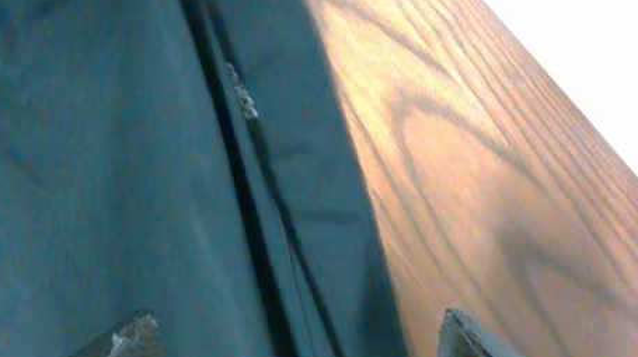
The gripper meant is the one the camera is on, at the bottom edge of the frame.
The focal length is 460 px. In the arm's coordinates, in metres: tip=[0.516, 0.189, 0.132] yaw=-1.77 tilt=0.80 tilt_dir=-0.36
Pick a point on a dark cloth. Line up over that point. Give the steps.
Dark cloth: pixel (107, 140)
Going straight down, the gripper lands at: (253, 350)
Error right in the image ≈ -0.083 m
Error up in the image ≈ 0.105 m
Image right, in the arm's axes = (cos(yaw), sin(yaw)) = (cos(-1.77), sin(-1.77)) = (-0.198, -0.980)
Image up, in the arm's axes = (-sin(yaw), cos(yaw)) = (0.980, -0.198)
Move = error right * image right + error up * image up = -0.083 * (-0.198, -0.980) + 0.105 * (0.980, -0.198) = (0.119, 0.061) m
Target = tip + move = (0.516, 0.189) + (0.119, 0.061) = (0.635, 0.250) m
Length of the move = sqrt(0.119^2 + 0.061^2) = 0.134 m
Lined up to begin with (within 0.02 m)? 0.134 >= 0.02, so no
